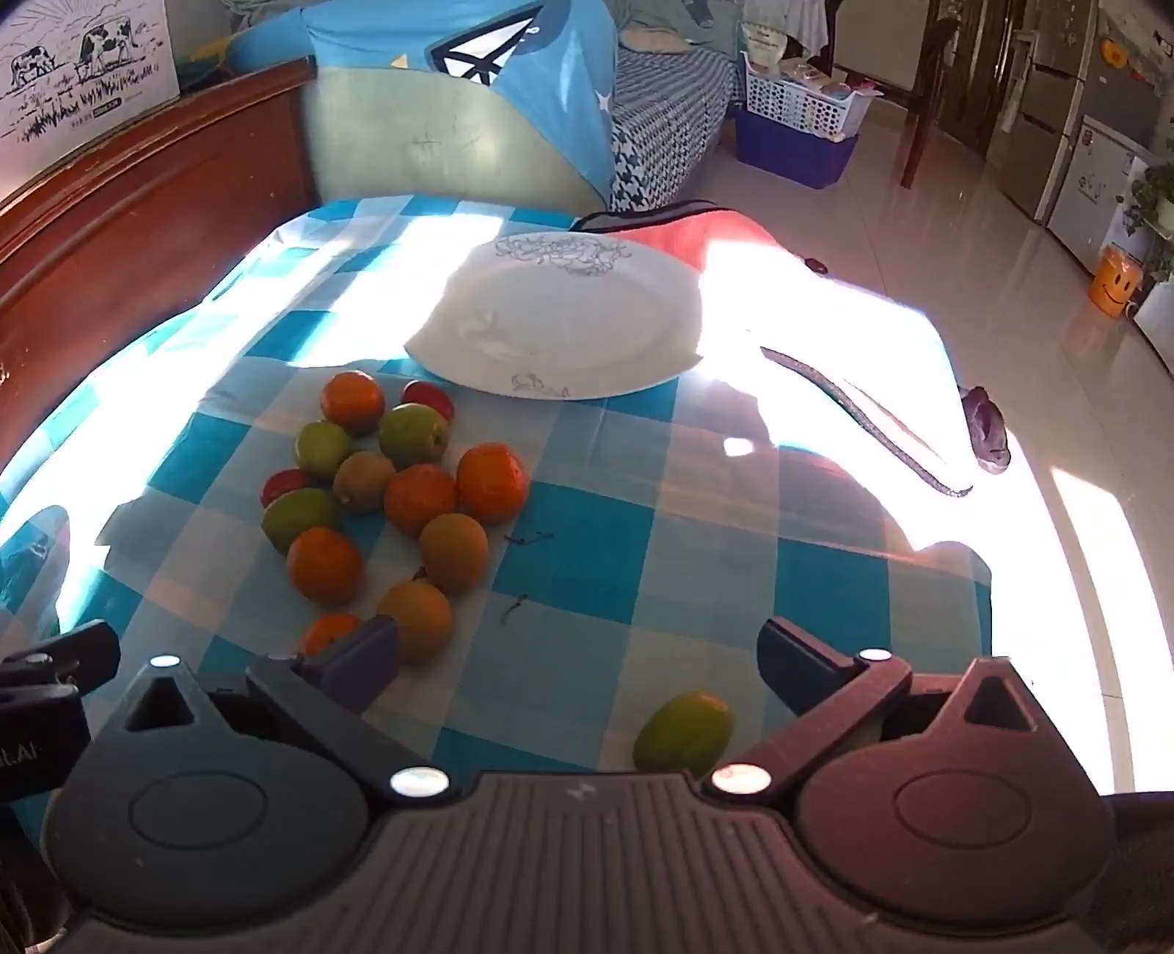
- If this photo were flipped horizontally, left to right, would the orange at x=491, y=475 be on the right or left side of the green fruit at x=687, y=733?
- right
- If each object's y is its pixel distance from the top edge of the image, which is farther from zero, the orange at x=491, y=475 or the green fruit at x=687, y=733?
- the green fruit
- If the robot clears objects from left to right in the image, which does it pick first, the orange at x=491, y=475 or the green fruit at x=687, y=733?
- the orange
